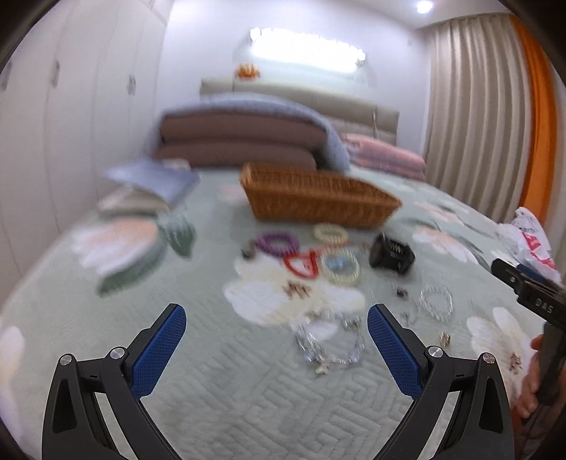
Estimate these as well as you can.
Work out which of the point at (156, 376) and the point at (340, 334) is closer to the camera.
The point at (156, 376), by the look of it.
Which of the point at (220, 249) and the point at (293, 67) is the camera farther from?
The point at (293, 67), it's more distant.
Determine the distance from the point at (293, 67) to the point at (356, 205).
I'd say 1.992 m.
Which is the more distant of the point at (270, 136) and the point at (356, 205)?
That's the point at (270, 136).
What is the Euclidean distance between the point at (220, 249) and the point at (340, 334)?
0.177 m
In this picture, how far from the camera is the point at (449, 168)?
Maybe 1.547 m.
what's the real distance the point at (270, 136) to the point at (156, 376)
It comes to 0.795 m.
